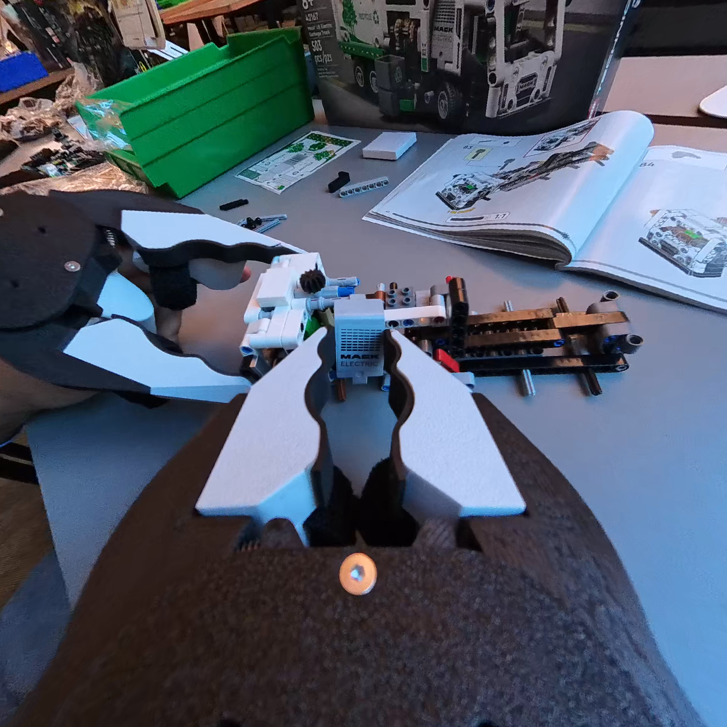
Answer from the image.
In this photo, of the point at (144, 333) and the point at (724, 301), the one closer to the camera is the point at (144, 333).
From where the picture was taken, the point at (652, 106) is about 12.5 inches away.
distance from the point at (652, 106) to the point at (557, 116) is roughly 4.3 inches
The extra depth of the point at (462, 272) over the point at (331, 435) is 2.2 inches.
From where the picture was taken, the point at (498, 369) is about 7.0 inches away.
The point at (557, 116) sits 11.9 inches from the camera.
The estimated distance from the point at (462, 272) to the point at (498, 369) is 3.8 inches.
